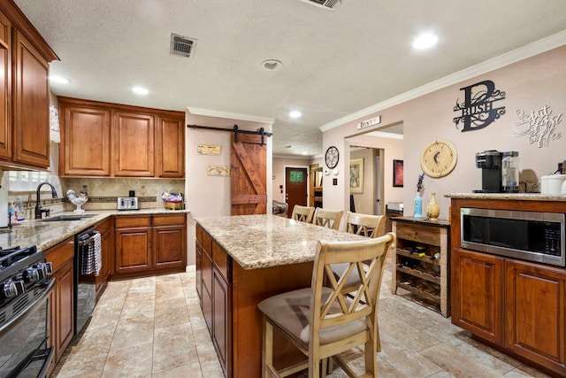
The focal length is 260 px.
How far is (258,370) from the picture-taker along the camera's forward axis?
4.81 ft

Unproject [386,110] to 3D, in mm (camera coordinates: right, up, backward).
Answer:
(1432, 1094, -3592)

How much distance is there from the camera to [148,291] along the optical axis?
311 centimetres

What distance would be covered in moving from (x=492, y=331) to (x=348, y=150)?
10.3ft

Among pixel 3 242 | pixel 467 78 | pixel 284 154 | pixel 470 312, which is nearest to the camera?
pixel 3 242

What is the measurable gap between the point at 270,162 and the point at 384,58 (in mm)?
2446

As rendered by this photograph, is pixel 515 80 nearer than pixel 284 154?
Yes

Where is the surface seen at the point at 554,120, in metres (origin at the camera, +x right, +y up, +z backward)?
(2.19, 0.55, -2.08)

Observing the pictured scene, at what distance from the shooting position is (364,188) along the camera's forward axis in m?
6.68

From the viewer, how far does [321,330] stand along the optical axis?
113 cm

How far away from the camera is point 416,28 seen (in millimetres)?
1946

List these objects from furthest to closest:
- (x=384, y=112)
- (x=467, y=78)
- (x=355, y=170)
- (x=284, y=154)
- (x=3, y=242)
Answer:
1. (x=284, y=154)
2. (x=355, y=170)
3. (x=384, y=112)
4. (x=467, y=78)
5. (x=3, y=242)

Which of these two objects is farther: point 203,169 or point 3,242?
point 203,169

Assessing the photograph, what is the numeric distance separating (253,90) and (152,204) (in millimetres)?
2502

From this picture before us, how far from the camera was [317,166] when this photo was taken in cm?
968

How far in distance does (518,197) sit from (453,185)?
104 cm

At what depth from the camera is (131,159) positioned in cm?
375

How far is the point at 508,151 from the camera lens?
7.37 feet

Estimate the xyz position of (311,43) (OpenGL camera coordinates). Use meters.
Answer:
(0.24, 1.20, -2.14)

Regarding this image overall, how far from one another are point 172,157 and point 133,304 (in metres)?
2.13

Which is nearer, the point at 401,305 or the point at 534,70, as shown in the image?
the point at 534,70

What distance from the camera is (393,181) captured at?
19.2 ft

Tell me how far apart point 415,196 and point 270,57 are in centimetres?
231
